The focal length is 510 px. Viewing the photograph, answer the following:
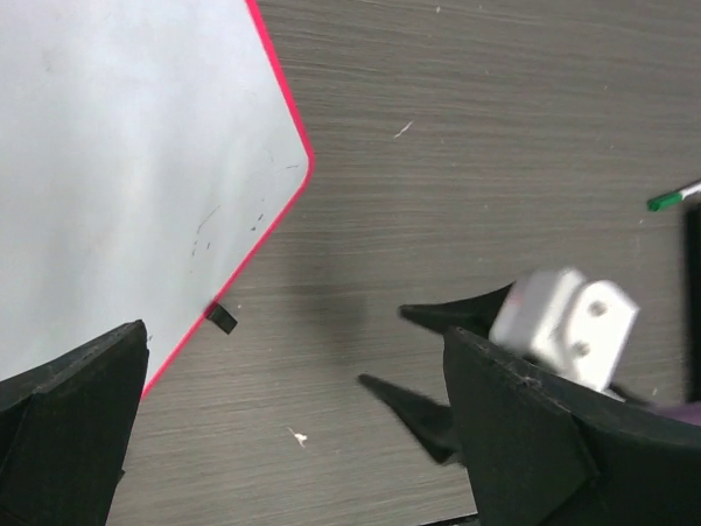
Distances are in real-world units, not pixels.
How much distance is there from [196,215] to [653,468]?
29.1cm

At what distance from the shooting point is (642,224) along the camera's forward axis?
0.59 m

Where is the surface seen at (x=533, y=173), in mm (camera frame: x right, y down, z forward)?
(185, -91, 535)

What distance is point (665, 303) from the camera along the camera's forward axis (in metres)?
0.61

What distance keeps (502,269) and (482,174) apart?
97mm

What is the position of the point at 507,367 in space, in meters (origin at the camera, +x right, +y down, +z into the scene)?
(0.033, 0.022, 0.109)

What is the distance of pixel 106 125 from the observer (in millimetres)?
232

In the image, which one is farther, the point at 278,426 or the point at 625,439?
the point at 278,426

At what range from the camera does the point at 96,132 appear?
9.01 inches

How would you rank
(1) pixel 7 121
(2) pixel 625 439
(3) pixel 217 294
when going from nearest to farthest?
(2) pixel 625 439 → (1) pixel 7 121 → (3) pixel 217 294

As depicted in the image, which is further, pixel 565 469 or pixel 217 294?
pixel 217 294

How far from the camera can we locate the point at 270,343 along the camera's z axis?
0.42 meters

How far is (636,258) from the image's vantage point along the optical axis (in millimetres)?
591

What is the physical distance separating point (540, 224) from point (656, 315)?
0.630 feet

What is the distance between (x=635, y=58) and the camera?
23.30 inches

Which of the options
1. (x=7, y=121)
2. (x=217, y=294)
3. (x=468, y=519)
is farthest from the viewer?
(x=468, y=519)

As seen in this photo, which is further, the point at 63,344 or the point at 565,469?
the point at 63,344

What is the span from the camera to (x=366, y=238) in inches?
18.12

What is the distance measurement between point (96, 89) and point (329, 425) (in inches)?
13.05

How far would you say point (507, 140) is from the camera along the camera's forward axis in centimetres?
52.3

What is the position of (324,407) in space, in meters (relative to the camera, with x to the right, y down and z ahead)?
(-0.024, 0.128, 0.443)

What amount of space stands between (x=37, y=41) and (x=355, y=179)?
0.29 meters

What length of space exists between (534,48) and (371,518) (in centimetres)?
49.0
